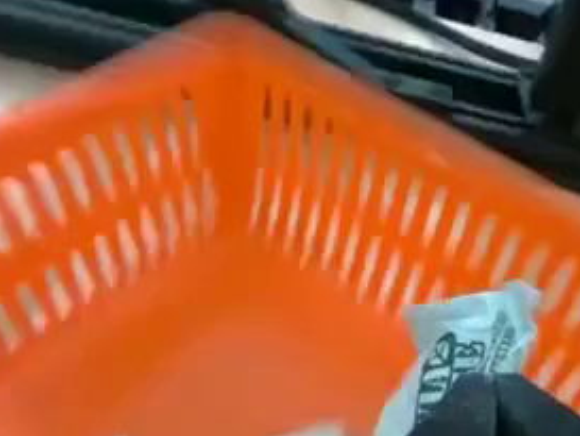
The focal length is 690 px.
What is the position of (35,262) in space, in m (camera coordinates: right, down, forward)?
(-0.056, 0.011, 0.169)

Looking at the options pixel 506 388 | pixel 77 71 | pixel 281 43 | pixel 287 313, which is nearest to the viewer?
pixel 506 388

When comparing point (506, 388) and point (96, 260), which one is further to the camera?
point (96, 260)

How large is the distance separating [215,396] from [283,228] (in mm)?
56

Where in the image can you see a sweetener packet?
(459, 360)

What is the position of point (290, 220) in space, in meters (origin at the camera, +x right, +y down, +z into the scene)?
(0.001, 0.001, 0.207)

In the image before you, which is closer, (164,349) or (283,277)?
(164,349)

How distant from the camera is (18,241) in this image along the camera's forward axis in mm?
163

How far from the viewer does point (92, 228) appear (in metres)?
0.179

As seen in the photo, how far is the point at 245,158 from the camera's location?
206 mm

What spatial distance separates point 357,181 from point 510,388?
102 mm

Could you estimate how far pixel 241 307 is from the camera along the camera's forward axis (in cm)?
19.7

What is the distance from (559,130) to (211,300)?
179 millimetres

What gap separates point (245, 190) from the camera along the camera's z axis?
0.689 feet

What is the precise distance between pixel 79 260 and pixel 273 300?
52 mm

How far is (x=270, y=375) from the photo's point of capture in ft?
0.594

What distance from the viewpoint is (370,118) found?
0.178 meters

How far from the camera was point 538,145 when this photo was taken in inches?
11.31
